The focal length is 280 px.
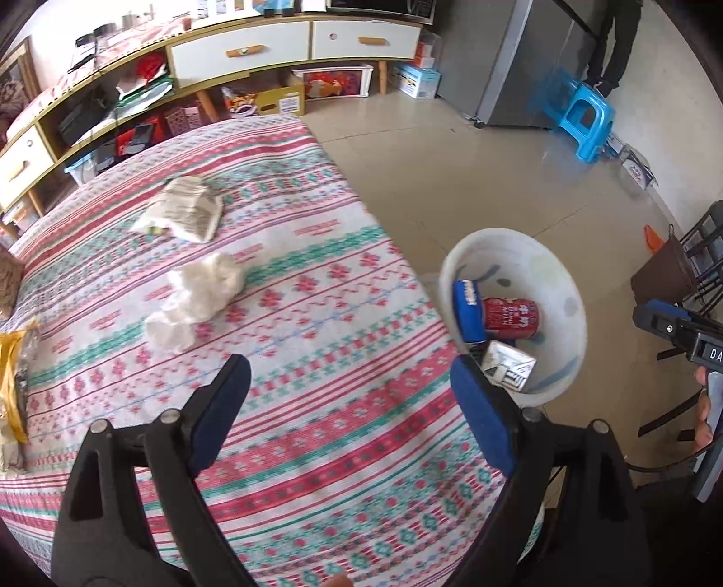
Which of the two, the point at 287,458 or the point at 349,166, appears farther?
the point at 349,166

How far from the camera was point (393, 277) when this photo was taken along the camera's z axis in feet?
0.720

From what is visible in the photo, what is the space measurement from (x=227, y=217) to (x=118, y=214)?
0.484 feet

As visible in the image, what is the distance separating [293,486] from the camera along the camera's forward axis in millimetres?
134

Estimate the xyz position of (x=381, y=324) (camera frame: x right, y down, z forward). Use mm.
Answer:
(23, 29, 198)

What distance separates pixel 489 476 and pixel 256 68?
1120 millimetres

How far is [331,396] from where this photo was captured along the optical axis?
0.544ft

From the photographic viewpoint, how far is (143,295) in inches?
7.26

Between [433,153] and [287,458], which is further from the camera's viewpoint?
[433,153]

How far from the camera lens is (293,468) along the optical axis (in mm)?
141

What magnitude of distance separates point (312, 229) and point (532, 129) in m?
1.664

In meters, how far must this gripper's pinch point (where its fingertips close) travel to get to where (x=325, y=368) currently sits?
0.051

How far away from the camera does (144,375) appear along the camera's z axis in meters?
0.155

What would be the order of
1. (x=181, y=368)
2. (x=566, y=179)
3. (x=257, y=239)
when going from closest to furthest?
(x=181, y=368), (x=257, y=239), (x=566, y=179)

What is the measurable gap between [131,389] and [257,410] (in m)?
0.104

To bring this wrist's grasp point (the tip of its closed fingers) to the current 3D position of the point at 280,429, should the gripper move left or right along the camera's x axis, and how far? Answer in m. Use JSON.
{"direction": "left", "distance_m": 0.043}

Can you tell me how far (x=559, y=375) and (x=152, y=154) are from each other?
54.6cm

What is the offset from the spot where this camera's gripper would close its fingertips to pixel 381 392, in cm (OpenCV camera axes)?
(2.1, 3.6, 4.1)

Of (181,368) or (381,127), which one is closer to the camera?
(181,368)

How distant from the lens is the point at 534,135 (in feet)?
3.701

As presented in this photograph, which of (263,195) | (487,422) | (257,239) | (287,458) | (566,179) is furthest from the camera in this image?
(566,179)

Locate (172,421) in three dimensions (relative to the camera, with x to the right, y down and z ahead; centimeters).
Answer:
(-5.1, 4.0, 6.2)

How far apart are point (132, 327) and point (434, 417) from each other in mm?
239

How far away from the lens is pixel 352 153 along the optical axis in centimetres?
78.8

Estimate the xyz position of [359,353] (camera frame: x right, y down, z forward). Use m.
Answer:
(0.006, 0.047, 0.183)

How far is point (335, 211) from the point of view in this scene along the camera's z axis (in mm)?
249

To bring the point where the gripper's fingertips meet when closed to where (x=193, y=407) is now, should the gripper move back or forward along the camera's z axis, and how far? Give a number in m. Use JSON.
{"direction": "back", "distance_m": 0.061}
